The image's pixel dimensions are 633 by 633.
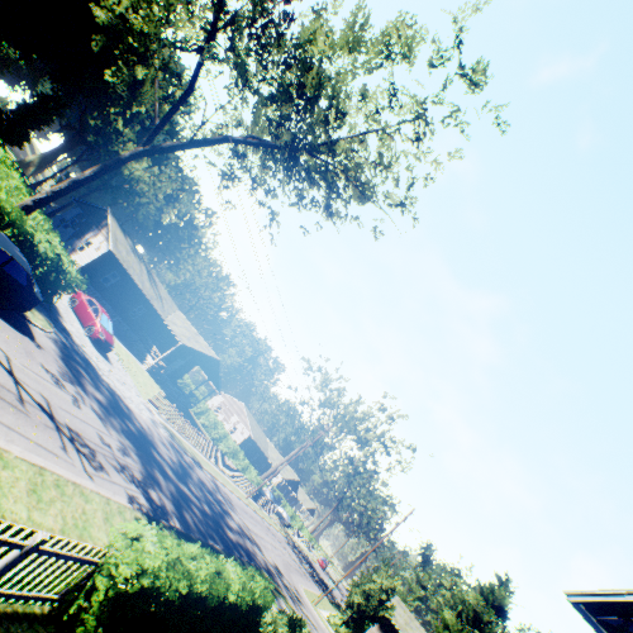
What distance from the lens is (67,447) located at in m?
11.0

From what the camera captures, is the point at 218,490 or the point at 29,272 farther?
the point at 218,490

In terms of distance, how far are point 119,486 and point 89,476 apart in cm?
178

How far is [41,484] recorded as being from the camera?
829 centimetres

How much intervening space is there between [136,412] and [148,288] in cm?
2217

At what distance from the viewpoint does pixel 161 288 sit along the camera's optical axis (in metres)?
46.7

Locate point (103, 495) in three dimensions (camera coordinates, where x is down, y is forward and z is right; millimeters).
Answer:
(5013, 10682, -5954)

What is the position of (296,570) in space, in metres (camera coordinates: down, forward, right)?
(25.49, 38.96, -2.02)

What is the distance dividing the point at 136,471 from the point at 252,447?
54125 millimetres

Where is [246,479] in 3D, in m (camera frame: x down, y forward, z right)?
(18.10, 43.36, -7.83)

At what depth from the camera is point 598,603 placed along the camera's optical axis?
8.86 m

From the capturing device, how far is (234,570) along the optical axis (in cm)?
1081

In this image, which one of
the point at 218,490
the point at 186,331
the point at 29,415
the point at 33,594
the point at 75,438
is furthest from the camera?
the point at 186,331

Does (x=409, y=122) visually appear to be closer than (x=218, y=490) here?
Yes

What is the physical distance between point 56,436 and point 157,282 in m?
37.3

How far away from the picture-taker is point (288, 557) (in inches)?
1555

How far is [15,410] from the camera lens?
9.79 metres

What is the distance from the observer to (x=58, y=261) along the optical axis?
18.8m

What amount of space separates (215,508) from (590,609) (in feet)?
65.5

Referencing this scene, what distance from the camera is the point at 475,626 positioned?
51928 mm

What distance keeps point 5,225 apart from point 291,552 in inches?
1751

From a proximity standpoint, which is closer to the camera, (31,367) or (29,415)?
(29,415)

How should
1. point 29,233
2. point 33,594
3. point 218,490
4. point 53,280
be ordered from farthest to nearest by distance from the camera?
point 218,490 > point 53,280 > point 29,233 > point 33,594
